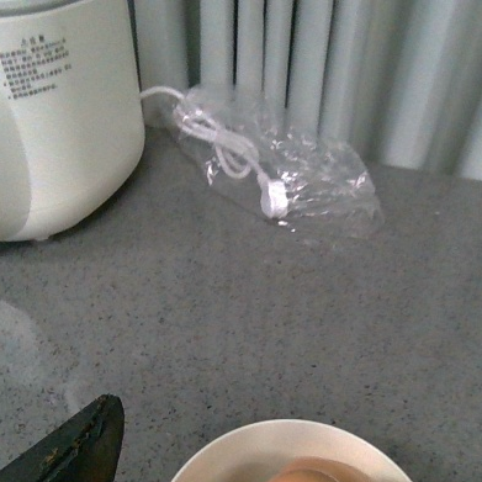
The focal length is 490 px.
Q1. how far are the fingertips from the white kitchen machine at pixel <12, 116> in centimetres? Return JSON.
A1. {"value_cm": 29.3}

Q2. The white bowl at pixel <252, 453>, left of the hand or right of it? Return JSON.
A2. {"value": "left"}

Q3. Vertical offset of the white bowl at pixel <252, 453> w.r.t. gripper axis, gripper frame. [centimetres] Return JSON. Count down as positive.
A3. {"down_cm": 10.5}

Q4. How far in the gripper's pointing direction does the white bowl at pixel <252, 453> lie beyond the fingertips in centimetres? Return JSON.
A4. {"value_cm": 8.6}

